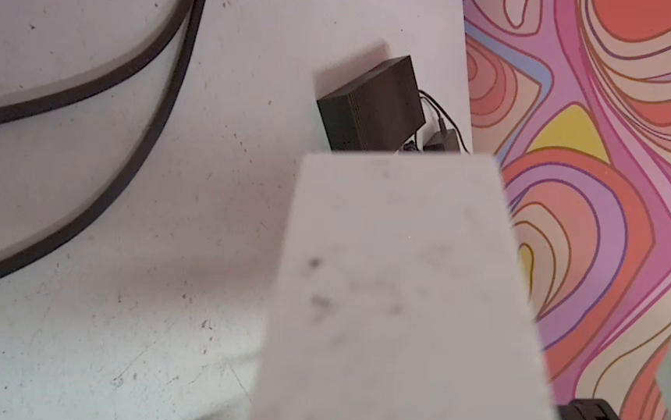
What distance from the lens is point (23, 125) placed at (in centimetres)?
23.4

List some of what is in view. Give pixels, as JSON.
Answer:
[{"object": "switch", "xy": [408, 404]}]

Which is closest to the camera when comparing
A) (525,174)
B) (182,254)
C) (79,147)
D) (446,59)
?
(79,147)

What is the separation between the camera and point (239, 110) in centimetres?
34.5

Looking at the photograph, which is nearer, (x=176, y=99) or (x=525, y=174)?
(x=176, y=99)

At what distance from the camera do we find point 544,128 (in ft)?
2.451

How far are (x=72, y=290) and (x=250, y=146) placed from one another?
14.2 centimetres

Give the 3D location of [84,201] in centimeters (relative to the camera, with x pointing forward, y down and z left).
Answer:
(25.4, -0.4, 11.3)

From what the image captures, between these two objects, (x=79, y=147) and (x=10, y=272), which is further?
(x=79, y=147)

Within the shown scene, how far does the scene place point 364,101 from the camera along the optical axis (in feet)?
1.396

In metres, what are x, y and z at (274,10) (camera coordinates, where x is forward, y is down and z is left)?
(0.383, -0.133, 0.041)

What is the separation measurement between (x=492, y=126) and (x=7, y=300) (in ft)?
2.292

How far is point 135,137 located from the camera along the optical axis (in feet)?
0.916

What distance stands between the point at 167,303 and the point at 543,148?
2.039 feet

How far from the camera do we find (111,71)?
0.265 meters

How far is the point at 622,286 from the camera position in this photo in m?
0.678

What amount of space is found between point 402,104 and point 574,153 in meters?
0.367

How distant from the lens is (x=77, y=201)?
0.824 feet
